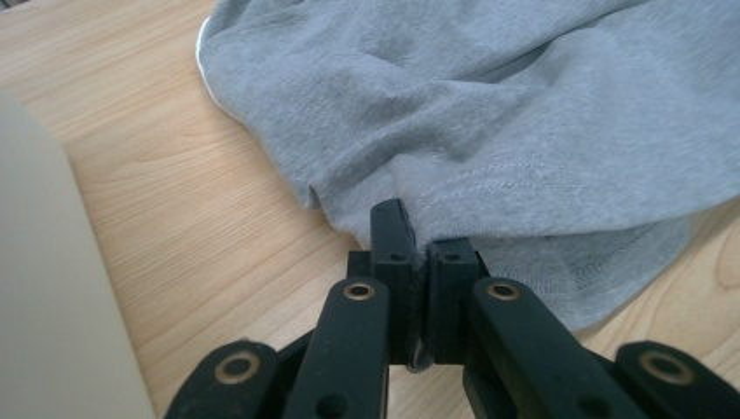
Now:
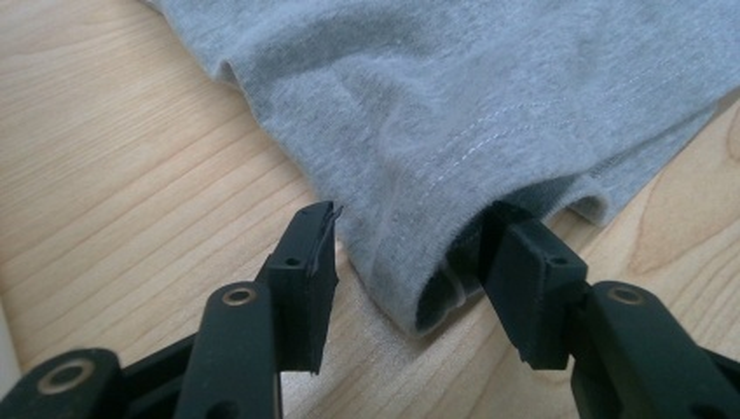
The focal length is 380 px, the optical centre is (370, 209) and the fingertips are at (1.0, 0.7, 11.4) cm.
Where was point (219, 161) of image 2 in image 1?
[303, 268]
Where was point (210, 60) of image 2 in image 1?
[304, 191]
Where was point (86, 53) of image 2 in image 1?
[189, 162]
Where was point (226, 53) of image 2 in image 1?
[310, 180]
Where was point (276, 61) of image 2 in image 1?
[344, 177]
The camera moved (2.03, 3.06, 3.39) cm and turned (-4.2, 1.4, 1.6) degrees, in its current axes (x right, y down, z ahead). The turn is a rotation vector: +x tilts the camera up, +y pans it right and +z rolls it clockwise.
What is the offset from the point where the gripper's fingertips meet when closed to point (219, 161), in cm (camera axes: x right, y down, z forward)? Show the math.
Match in image 1: (303, 268)
Lens distortion: small
Corrected for the turn = (303, 268) rotated by (4.2, -1.4, -1.6) degrees = (295, 242)
Parallax in y = 242 − 161 = 81 px
Pixels from centre = 242 − 209 = 33 px
Depth = (focal length × move down − pixels from centre × move ahead) / parallax = (380 × 3.06 − 33 × 3.39) / 81 = (1162.8 − 111.87) / 81 = 1050.93 / 81 = 13.0 cm
Right of the camera = (x − centre x) × depth / focal length = (219 − 370) × 13.0 / 380 = -5.2 cm
Down from the camera = (y − centre y) × depth / focal length = (161 − 209) × 13.0 / 380 = -1.6 cm
From the fingertips = (right, down, depth) − fingertips = (-5.2, -1.6, 13.0) − (1.0, 0.7, 11.4) = (-6.2, -2.3, 1.6) cm
Between the fingers? no
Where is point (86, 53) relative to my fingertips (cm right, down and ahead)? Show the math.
Match in image 1: (189, 162)
Lens distortion: small
Corrected for the turn = (189, 162) rotated by (4.2, -1.4, -1.6) degrees = (174, 138)
Parallax in x = 174 − 86 = 88 px
Pixels from centre = 174 − 370 = -196 px
Depth = (focal length × move right − pixels from centre × move ahead) / parallax = (380 × 2.03 − (-196) × 3.39) / 88 = (771.4 − (-664.44)) / 88 = 1435.84 / 88 = 16.3 cm
Right of the camera ≈ -12.3 cm
Down from the camera ≈ -6.8 cm
From the fingertips = (right, down, depth) − fingertips = (-12.3, -6.8, 16.3) − (1.0, 0.7, 11.4) = (-13.3, -7.5, 4.9) cm
Between the fingers? no
